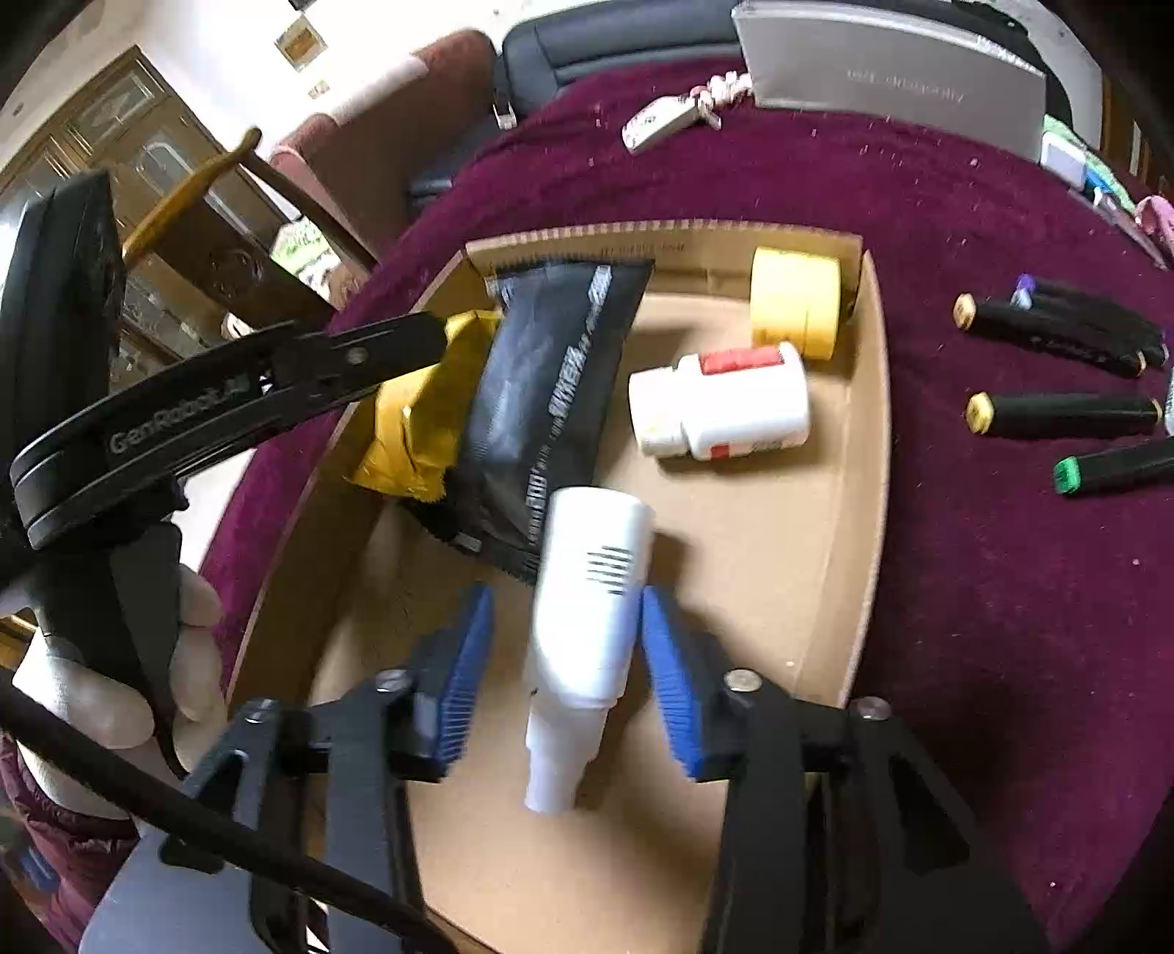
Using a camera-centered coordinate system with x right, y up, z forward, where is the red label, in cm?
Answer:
(5.3, 3.7, 12.5)
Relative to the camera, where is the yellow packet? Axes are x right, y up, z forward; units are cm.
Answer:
(-5.0, 1.9, 15.0)
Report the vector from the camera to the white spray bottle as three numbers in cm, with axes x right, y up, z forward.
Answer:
(0.6, -2.9, 11.4)
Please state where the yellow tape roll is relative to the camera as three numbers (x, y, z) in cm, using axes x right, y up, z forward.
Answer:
(7.9, 6.1, 12.9)
